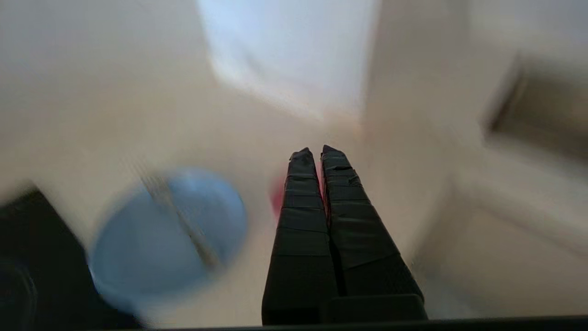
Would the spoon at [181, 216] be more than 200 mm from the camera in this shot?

yes

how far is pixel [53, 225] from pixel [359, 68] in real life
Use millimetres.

496

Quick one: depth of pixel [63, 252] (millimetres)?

396

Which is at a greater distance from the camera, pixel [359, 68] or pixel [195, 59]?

pixel [195, 59]

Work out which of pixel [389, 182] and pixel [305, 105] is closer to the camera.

pixel [389, 182]

